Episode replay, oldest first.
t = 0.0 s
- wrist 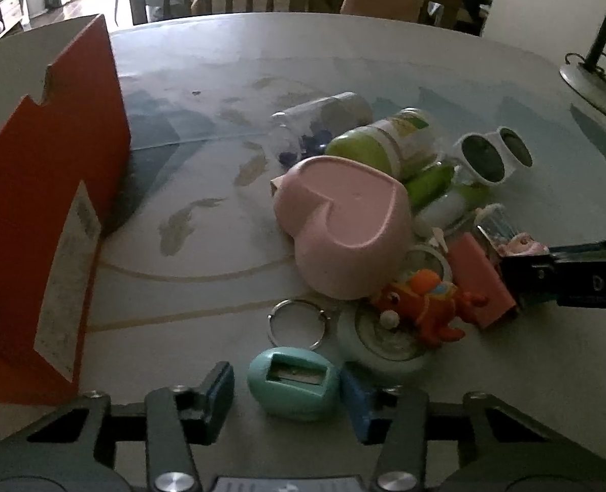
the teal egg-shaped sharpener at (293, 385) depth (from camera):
146 mm.
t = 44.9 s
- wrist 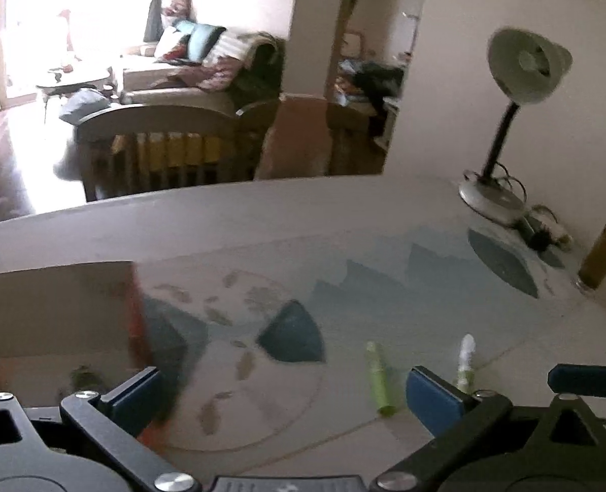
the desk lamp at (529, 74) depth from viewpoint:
543 mm.
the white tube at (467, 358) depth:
401 mm.
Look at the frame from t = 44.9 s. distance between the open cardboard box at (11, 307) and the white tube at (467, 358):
486 mm.
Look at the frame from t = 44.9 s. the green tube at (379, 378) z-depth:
360 mm.
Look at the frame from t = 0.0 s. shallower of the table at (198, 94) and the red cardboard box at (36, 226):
The red cardboard box.
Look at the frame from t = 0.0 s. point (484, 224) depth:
219 mm.
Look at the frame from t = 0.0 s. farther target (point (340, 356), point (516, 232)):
Point (516, 232).
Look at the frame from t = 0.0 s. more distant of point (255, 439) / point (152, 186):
Point (152, 186).
